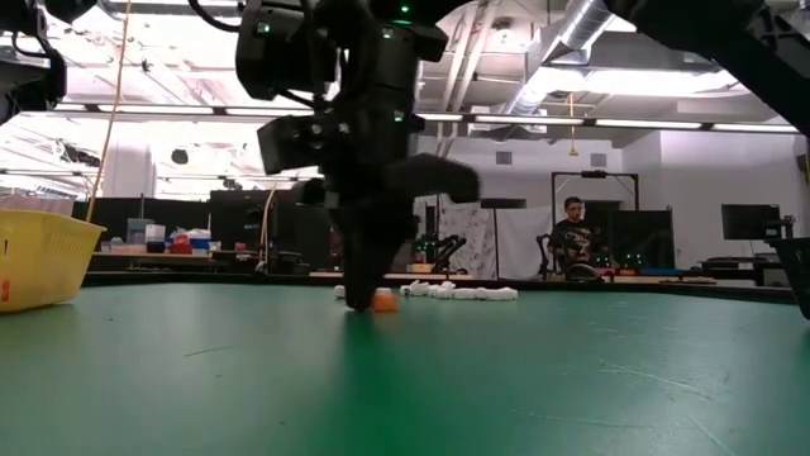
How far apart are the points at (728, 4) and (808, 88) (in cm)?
10.1
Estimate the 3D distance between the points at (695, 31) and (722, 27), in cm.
2.0
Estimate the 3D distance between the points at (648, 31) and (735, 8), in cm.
7.0
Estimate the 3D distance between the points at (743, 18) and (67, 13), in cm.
65.7
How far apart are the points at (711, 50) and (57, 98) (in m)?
0.805
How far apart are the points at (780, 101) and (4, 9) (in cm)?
88.1
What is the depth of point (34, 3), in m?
0.548
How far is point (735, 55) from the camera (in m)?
0.365
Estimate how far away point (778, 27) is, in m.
0.347
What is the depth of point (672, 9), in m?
0.360
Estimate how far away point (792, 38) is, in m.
0.347
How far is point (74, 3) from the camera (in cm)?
46.7
